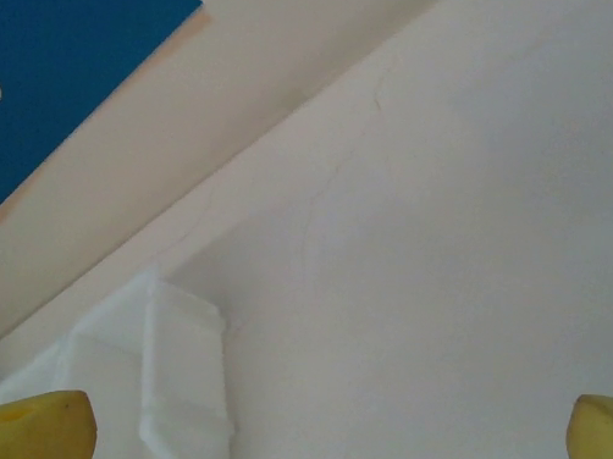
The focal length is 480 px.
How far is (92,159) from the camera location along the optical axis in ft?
1.83

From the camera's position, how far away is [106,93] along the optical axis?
1.635 ft

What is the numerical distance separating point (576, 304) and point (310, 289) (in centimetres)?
18.6

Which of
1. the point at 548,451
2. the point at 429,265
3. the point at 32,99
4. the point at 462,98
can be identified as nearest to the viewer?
the point at 548,451

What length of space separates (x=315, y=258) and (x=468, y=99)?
166 millimetres

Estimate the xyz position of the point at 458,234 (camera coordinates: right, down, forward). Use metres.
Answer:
(0.097, 0.004, 0.303)

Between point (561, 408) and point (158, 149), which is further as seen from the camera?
point (158, 149)

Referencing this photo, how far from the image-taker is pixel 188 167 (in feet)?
1.90

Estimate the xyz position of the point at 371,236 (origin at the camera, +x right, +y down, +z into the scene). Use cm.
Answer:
(4.8, 0.5, 35.1)

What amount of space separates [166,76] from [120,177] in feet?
0.51

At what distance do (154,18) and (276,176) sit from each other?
17.9 centimetres

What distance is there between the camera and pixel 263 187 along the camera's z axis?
47.5 centimetres

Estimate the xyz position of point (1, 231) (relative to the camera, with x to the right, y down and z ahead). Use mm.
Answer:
(-397, 3, 637)

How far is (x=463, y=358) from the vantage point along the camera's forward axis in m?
0.26

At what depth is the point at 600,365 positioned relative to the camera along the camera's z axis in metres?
0.22

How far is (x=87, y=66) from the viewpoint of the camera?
1.559ft

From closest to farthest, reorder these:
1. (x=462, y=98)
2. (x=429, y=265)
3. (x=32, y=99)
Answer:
(x=429, y=265) < (x=462, y=98) < (x=32, y=99)

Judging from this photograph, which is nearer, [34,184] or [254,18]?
[254,18]

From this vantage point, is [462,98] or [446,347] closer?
[446,347]

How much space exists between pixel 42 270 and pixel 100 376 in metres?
0.37

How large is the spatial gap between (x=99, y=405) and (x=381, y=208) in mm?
279

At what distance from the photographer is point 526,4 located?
36.1 cm

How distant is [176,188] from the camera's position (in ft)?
1.97
